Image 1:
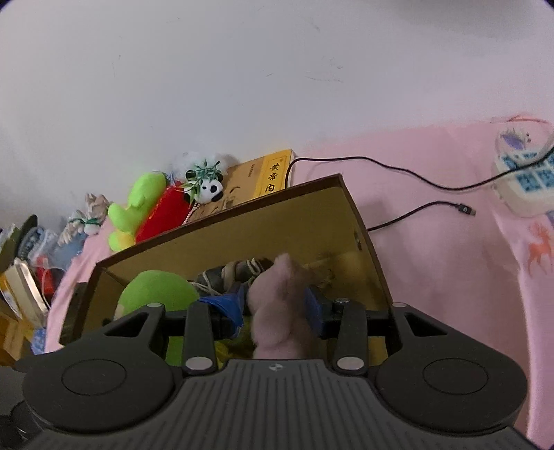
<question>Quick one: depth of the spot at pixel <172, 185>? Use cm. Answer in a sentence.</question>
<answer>The distance between the lens and the spot at pixel <172, 185> is 46.2 cm.</answer>
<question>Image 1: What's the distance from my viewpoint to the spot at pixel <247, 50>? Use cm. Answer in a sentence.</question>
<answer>The distance from the camera to the spot at pixel <247, 50> is 32.9 cm.</answer>
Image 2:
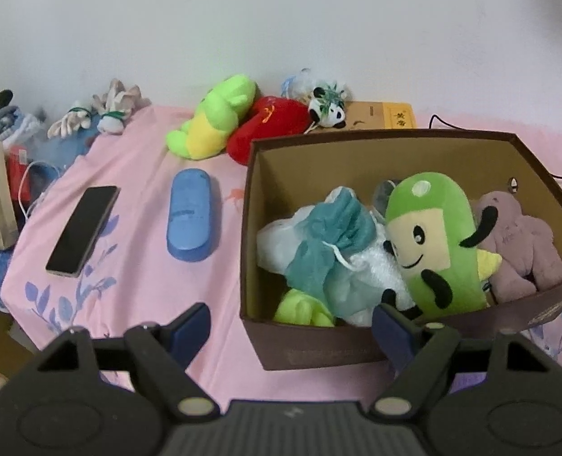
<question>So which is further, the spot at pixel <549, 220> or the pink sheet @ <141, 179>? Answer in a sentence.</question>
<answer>Measured from the camera, the farther of the spot at pixel <549, 220> and the pink sheet @ <141, 179> is the pink sheet @ <141, 179>.</answer>
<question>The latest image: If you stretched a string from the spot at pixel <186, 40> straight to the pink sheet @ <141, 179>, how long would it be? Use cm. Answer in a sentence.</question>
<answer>The real-world distance between the spot at pixel <186, 40> and the pink sheet @ <141, 179> is approximately 27.8 cm.</answer>
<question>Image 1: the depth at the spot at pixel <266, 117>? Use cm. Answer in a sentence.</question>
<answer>The spot at pixel <266, 117> appears at a camera distance of 41.9 cm.</answer>
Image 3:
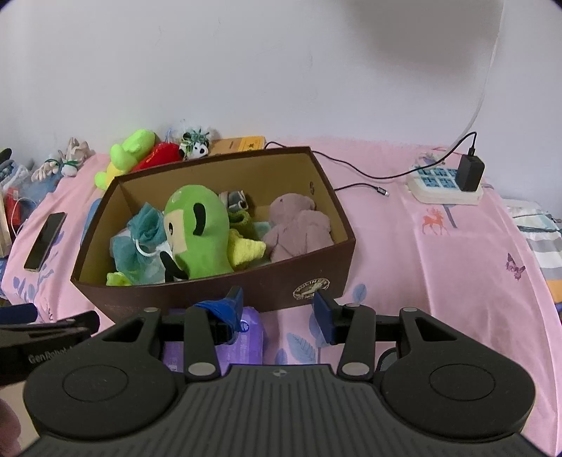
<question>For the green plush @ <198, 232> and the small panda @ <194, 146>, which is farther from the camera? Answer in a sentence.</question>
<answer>Seen from the camera, of the green plush @ <198, 232> and the small panda @ <194, 146> the further one is the small panda.</answer>
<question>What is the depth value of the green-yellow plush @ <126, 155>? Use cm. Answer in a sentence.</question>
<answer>The camera's distance to the green-yellow plush @ <126, 155> comes out to 48.2 cm.</answer>
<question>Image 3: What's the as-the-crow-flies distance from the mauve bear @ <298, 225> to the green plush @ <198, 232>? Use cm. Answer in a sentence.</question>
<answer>The segment joining the mauve bear @ <298, 225> and the green plush @ <198, 232> has a length of 13.5 cm.</answer>
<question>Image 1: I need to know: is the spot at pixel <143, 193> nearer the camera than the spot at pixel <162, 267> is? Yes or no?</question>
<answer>No.</answer>
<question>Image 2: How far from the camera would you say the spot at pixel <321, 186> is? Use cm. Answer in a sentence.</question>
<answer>The scene depth at the spot at pixel <321, 186> is 38.1 cm.</answer>
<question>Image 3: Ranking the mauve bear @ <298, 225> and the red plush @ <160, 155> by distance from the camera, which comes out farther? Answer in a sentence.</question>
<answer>Of the mauve bear @ <298, 225> and the red plush @ <160, 155>, the one farther from the camera is the red plush.</answer>
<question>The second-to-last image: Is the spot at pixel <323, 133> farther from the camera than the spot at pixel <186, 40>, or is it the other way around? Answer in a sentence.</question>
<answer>Comparing the spot at pixel <323, 133> with the spot at pixel <186, 40>, the object at greater depth is the spot at pixel <186, 40>.</answer>
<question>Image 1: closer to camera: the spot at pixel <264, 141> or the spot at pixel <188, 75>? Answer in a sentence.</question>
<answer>In the comparison between the spot at pixel <264, 141> and the spot at pixel <188, 75>, the closer to the camera is the spot at pixel <188, 75>.</answer>
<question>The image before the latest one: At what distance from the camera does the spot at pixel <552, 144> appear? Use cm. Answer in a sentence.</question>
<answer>The distance from the camera to the spot at pixel <552, 144> is 46.8 cm.</answer>
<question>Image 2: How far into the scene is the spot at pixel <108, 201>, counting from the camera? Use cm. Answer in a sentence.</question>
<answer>From the lens, the spot at pixel <108, 201> is about 46.8 cm away.</answer>
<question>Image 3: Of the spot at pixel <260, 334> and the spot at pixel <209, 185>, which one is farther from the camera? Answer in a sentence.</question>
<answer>For the spot at pixel <209, 185> versus the spot at pixel <260, 334>, the deeper object is the spot at pixel <209, 185>.</answer>
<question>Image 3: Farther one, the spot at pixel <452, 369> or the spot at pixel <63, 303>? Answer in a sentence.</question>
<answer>Comparing the spot at pixel <63, 303> and the spot at pixel <452, 369>, the more distant object is the spot at pixel <63, 303>.</answer>
